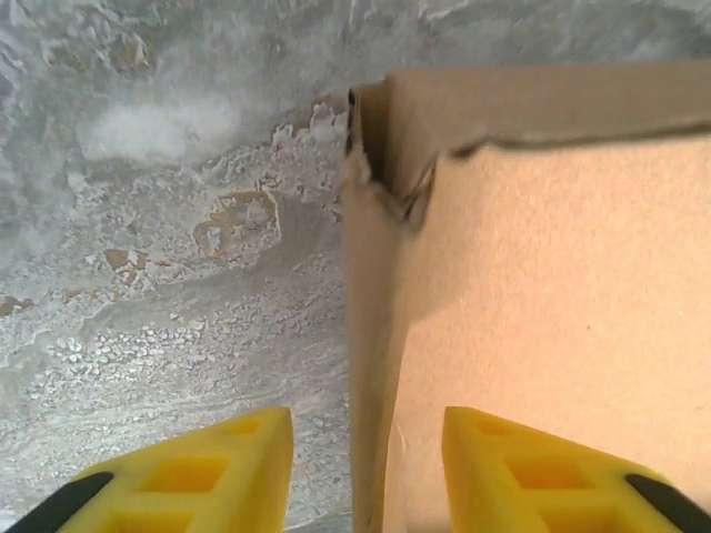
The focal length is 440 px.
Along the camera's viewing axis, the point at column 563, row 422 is 5 inches out.
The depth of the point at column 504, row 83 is 3 inches.
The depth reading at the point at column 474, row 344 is 4 inches.
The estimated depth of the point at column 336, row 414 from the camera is 5 inches.
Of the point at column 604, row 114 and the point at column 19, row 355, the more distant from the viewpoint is the point at column 19, row 355.
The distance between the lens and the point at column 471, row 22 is 3 inches.
